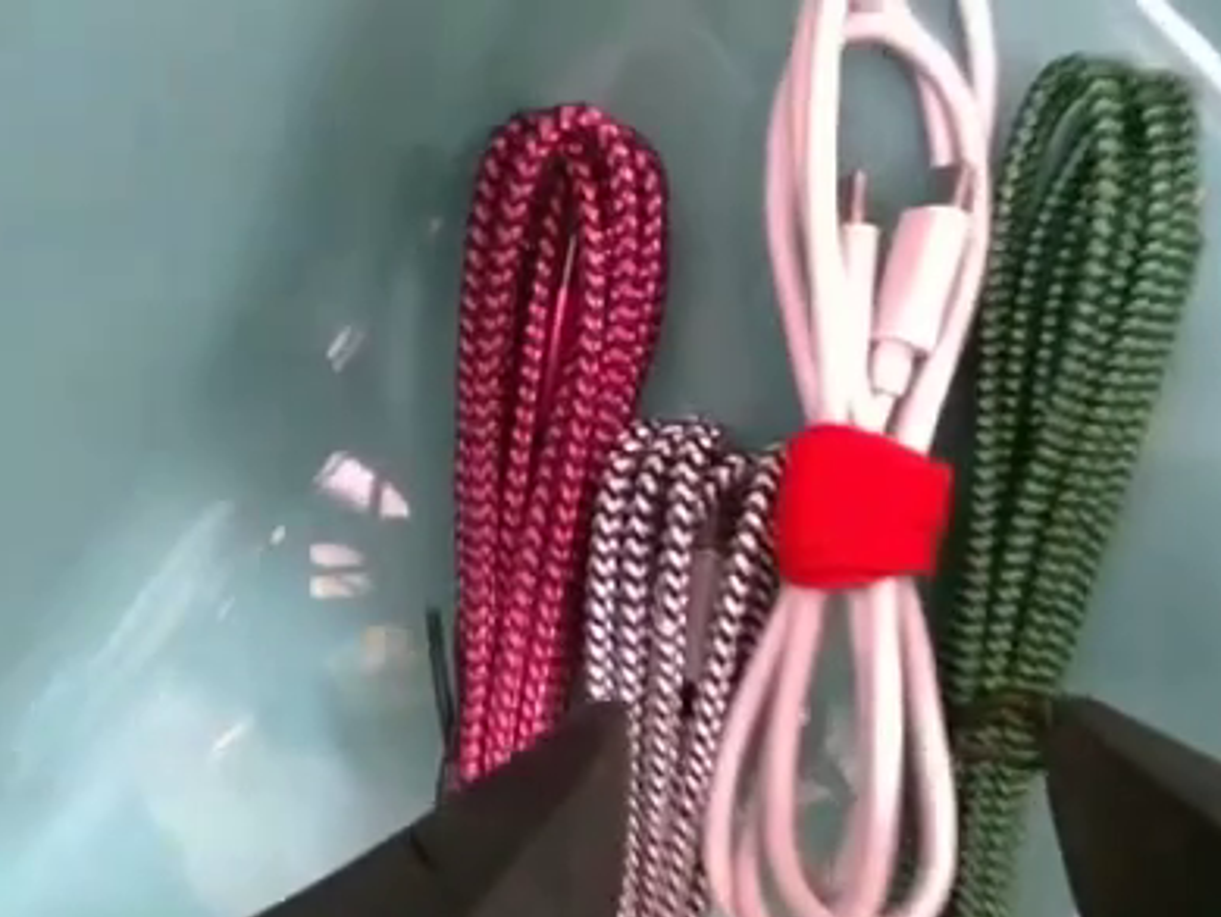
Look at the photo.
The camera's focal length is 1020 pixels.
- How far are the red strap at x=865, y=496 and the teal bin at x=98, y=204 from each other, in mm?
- About 98 millimeters.
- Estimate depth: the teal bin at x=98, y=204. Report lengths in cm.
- About 12.1 centimeters.
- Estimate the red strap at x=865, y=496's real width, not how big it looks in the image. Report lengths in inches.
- About 0.8 inches.
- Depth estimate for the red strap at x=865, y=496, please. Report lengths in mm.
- About 114 millimeters.
